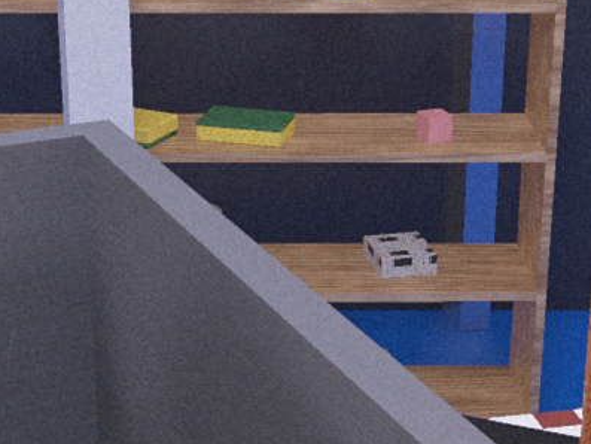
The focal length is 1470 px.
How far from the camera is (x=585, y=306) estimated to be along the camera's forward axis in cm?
276.7

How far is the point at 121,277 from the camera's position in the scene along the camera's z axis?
467 millimetres

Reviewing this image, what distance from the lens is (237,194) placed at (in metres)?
2.680

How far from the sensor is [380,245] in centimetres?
195.7

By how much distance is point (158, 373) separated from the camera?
446 millimetres

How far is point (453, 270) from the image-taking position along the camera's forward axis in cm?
195.1

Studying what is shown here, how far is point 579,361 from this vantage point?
8.433 feet
